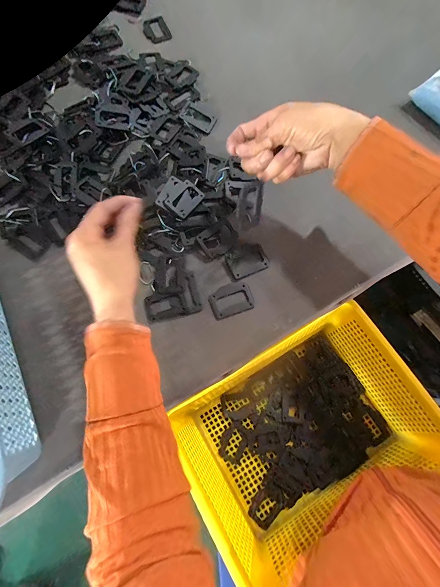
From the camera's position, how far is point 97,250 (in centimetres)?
26.6

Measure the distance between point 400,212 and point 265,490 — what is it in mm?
401

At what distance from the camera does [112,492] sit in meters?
0.227

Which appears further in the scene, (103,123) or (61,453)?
(103,123)

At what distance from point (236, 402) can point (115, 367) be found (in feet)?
0.846

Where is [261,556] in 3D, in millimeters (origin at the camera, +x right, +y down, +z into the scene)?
(51, 329, 361)

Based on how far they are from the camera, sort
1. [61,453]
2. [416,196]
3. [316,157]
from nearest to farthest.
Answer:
[416,196]
[316,157]
[61,453]

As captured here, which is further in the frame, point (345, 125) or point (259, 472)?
point (259, 472)

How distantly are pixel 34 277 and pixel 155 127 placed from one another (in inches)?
10.73

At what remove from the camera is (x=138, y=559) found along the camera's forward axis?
0.208 meters

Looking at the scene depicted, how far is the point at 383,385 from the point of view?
0.416 metres

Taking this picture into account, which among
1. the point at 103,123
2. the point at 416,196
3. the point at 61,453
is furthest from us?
the point at 103,123

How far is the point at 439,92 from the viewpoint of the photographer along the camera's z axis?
16.06 inches

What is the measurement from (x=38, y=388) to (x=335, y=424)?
0.414m

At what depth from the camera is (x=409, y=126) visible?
1.450ft

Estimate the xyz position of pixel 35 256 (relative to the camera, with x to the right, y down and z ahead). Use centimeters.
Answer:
(-24.5, -4.9, 38.5)

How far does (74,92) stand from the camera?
451mm

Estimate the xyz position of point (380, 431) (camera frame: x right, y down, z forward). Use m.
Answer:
(0.244, 0.209, 0.440)

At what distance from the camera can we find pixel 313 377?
46.5cm

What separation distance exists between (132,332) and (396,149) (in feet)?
0.953

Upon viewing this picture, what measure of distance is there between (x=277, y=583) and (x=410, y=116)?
0.645 metres

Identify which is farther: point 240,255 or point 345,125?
point 240,255

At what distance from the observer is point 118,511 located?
0.722ft
